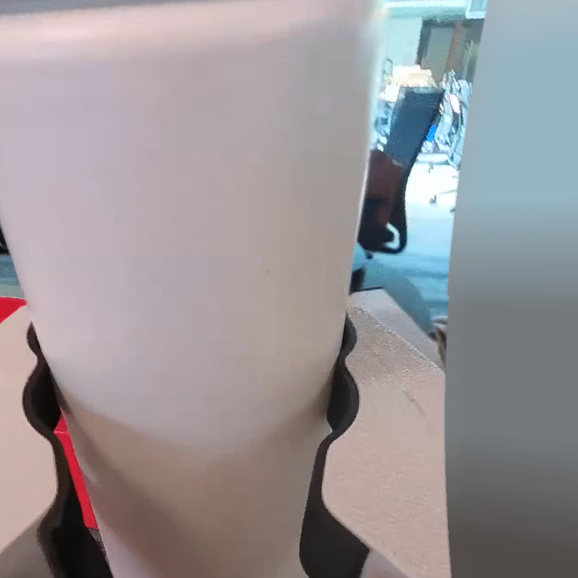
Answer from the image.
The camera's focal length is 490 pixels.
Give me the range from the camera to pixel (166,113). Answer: about 6.3 cm
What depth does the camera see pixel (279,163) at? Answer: about 7.2 cm
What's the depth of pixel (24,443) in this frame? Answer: about 7.3 cm
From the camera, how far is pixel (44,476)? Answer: about 6.7 cm
